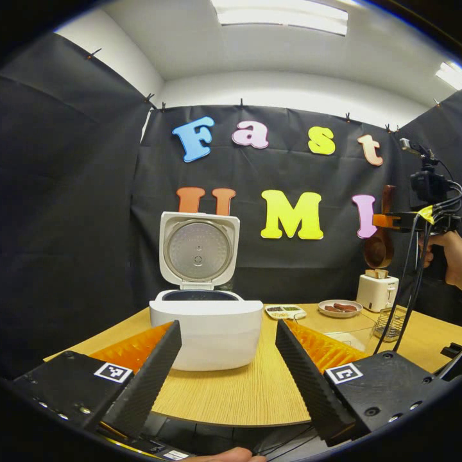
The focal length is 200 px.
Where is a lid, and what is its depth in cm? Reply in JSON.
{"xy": [196, 235], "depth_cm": 55.4}
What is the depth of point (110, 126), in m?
0.742
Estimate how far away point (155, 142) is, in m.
1.023
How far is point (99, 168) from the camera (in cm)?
75.1
